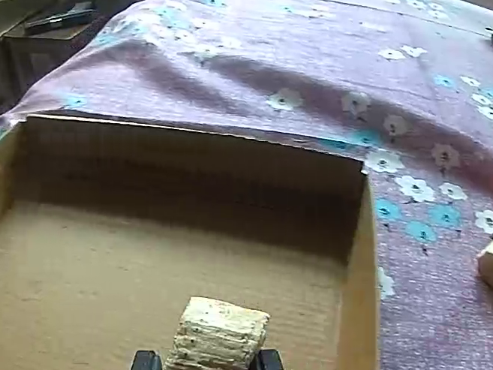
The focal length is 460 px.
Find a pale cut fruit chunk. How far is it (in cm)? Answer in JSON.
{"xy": [214, 362], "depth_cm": 10.6}
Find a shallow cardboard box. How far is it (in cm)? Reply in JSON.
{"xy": [360, 263], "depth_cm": 20.9}
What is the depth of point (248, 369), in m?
0.113
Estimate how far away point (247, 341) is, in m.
0.110
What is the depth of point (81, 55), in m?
0.387
